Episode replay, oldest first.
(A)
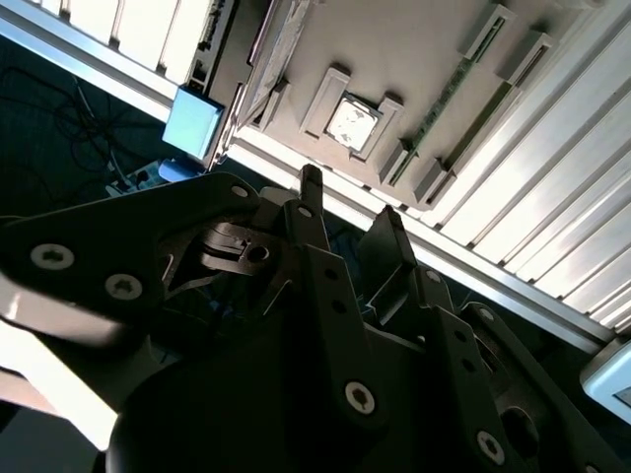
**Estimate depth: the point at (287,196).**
About 13.1 cm.

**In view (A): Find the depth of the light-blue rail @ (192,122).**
About 17.0 cm.

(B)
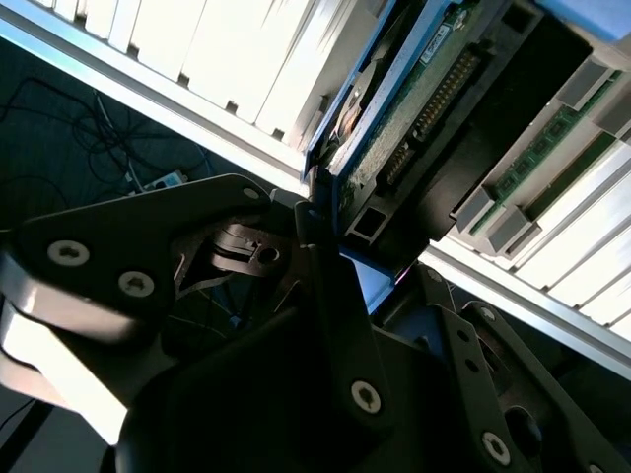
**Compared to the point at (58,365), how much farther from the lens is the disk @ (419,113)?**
About 3.8 cm.

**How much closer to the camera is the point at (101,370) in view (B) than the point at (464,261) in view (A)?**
32.5 cm.

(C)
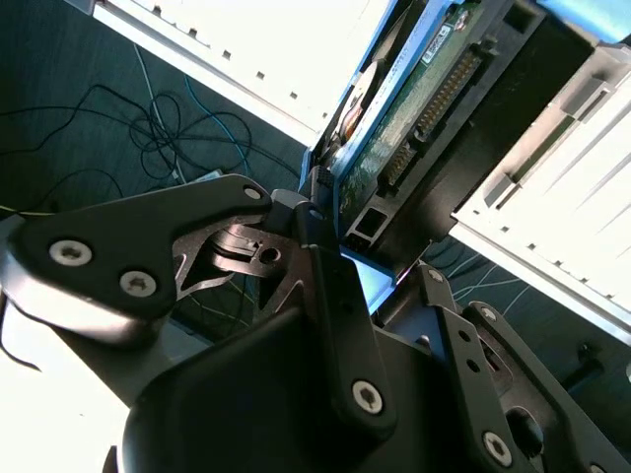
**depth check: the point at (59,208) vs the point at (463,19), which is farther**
The point at (59,208).

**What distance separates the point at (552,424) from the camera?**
About 9.4 cm.

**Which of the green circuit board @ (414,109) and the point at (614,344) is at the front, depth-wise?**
The green circuit board @ (414,109).

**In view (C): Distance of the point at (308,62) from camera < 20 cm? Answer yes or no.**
No.

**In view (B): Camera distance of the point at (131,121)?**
About 115.3 cm.

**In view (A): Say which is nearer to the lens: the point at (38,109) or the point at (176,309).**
The point at (38,109).

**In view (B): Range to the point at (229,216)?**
About 10.1 cm.

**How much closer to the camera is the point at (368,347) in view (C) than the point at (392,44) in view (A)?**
20.5 cm.

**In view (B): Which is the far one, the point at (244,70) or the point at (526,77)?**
The point at (244,70).

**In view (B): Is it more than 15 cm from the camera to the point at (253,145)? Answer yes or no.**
Yes.

